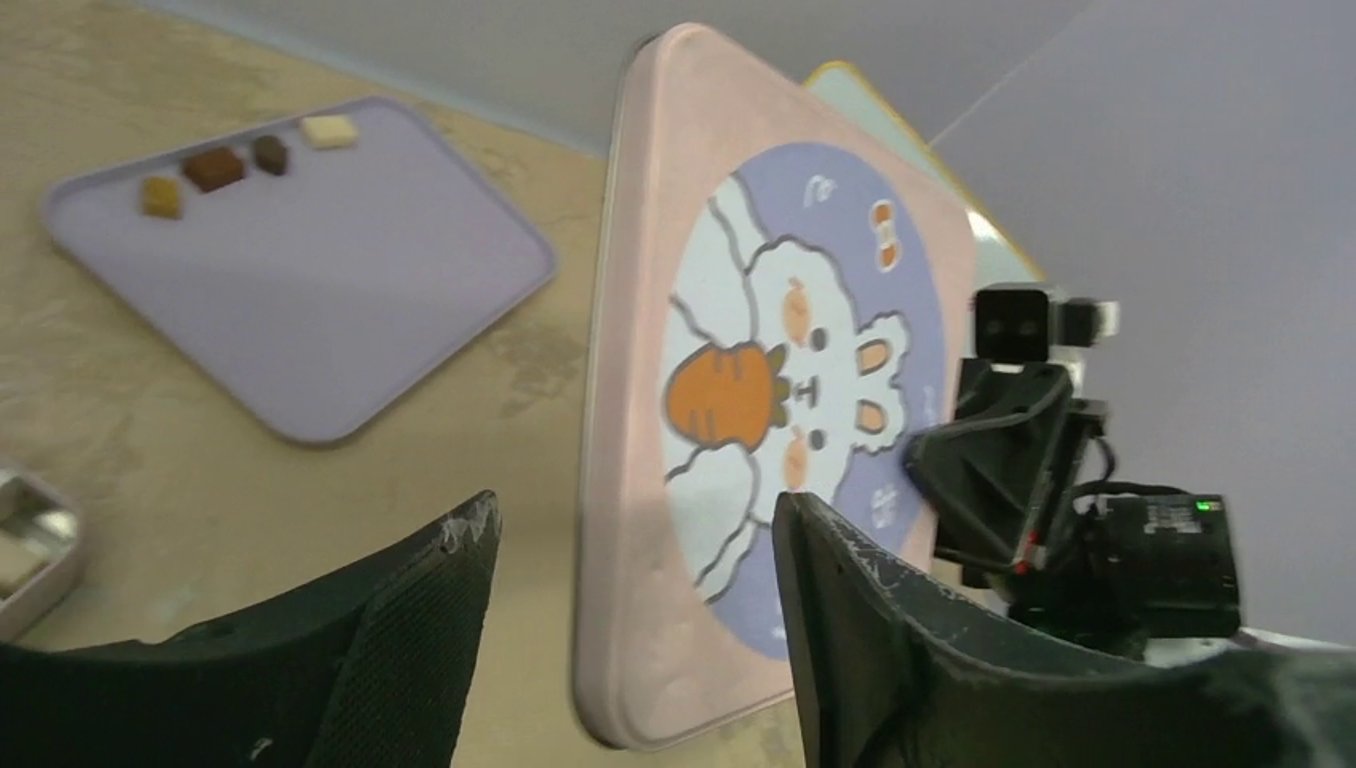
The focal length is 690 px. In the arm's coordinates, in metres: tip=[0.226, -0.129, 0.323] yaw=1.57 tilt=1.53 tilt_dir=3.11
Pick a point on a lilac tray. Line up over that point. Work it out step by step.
Lilac tray: at (331, 271)
Spot straight below the gripper: (635, 519)
Gap right in the picture ≈ -0.093 m
Gap up in the picture ≈ 0.303 m
Picture right, in the arm's axes = (cos(yaw), sin(yaw)) = (cos(1.57), sin(1.57)) = (0.001, 1.000)
Picture up, in the arm's axes = (-sin(yaw), cos(yaw)) = (-1.000, 0.001)
Move = gap right · picture right + gap up · picture up = -0.093 · (0.001, 1.000) + 0.303 · (-1.000, 0.001) = (-0.303, -0.093) m
Goal = tip + move = (0.226, -0.129) + (-0.303, -0.093) = (-0.077, -0.222) m
Length of the move = √((-0.303)² + (-0.093)²) = 0.317 m
Lined up before moving (within 0.02 m)? 0.317 ≥ 0.02, so no
